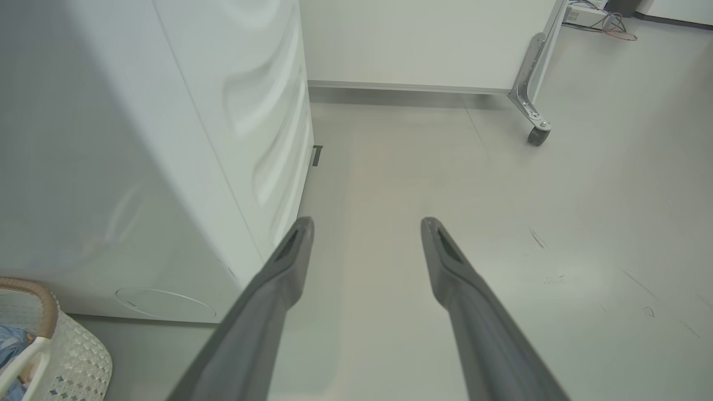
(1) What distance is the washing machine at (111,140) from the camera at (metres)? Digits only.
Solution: 0.145
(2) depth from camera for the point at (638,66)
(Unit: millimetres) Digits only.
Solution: 1222
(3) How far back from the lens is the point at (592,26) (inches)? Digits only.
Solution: 69.1
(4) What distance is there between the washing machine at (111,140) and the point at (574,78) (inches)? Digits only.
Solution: 57.6
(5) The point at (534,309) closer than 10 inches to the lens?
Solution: no
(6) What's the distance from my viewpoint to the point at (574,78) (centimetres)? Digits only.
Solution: 105.6
